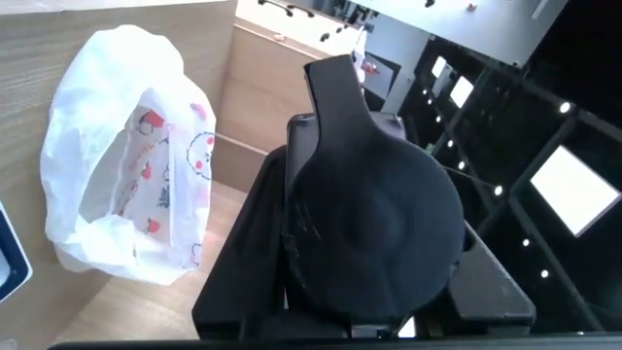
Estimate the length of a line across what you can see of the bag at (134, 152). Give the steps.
True size ≈ 19.6 cm
Opposite edges: (44, 139), (209, 164)
Apparent size = √((209 − 44)² + (164 − 139)²) = 167 px
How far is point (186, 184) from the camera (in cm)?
47.9
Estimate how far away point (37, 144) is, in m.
0.322
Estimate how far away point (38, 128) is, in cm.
31.6
